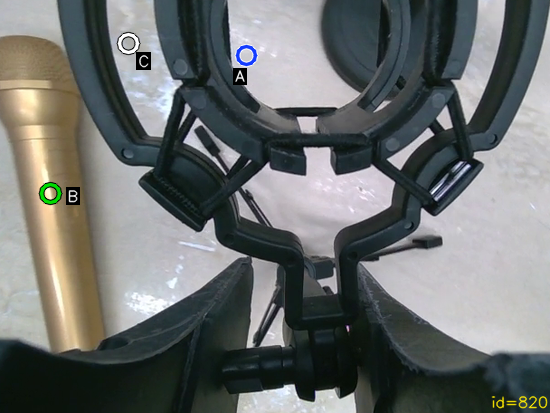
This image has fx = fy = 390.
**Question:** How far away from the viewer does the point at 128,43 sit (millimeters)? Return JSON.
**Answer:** {"result_mm": 289}

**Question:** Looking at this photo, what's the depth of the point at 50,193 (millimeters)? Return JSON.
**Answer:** {"result_mm": 260}

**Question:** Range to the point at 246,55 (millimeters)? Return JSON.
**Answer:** {"result_mm": 289}

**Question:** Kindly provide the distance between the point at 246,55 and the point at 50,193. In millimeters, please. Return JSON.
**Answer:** {"result_mm": 160}

